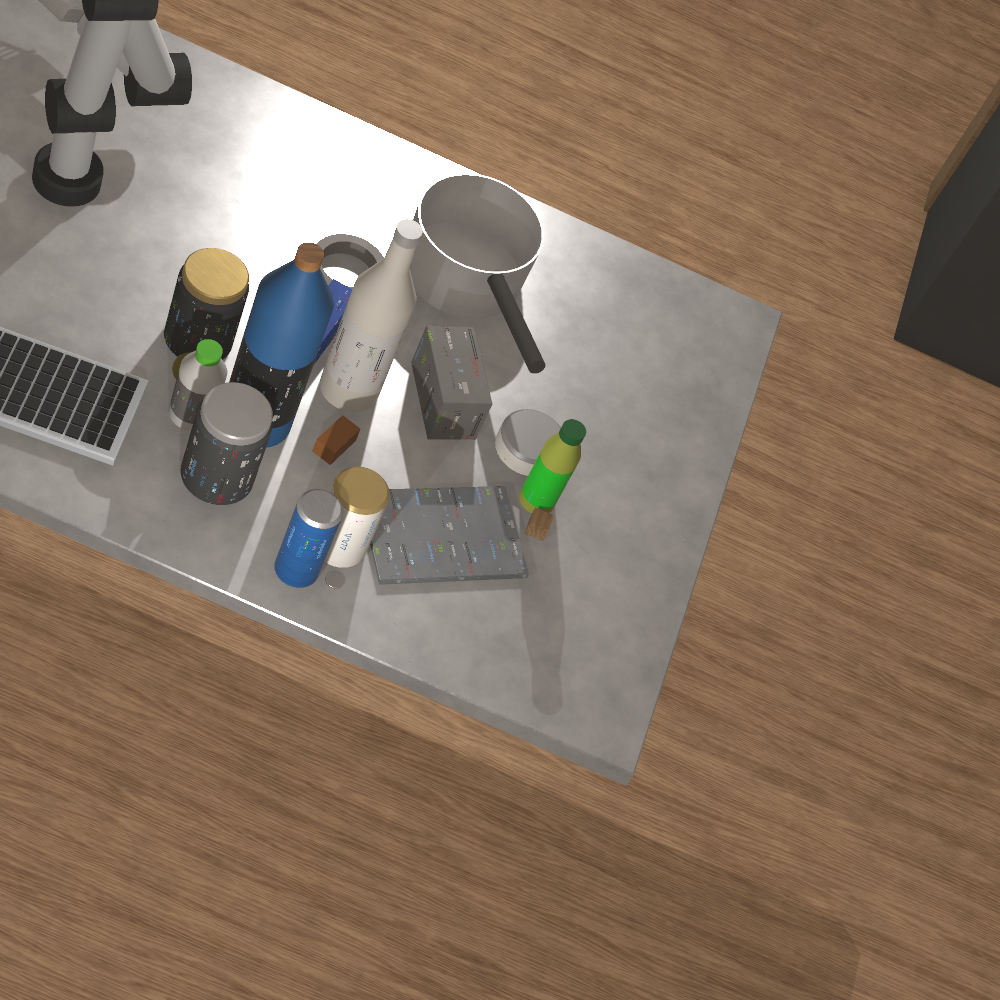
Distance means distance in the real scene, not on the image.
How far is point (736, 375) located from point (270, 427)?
2.374ft

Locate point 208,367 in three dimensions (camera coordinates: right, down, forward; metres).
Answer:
(-0.339, -0.154, 2.449)

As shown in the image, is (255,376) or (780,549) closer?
(255,376)

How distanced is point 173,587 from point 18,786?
40.4 centimetres

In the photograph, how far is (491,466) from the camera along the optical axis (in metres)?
2.628

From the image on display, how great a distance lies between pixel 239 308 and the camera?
2519mm

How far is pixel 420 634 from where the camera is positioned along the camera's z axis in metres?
2.456

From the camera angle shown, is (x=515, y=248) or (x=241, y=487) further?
(x=515, y=248)

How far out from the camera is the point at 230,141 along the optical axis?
2.813 m

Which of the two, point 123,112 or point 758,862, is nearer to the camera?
point 123,112

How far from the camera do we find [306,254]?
7.608 feet

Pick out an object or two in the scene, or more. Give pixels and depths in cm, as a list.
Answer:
- bottle (372, 326): 248.1 cm

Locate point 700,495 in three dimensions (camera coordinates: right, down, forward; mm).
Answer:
(257, -6, 2700)

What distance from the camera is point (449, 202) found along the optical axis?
2.805 meters

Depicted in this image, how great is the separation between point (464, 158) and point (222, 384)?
5.051 feet

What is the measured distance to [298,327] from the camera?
7.740ft

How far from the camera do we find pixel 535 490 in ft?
8.440

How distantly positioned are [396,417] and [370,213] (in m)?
0.337
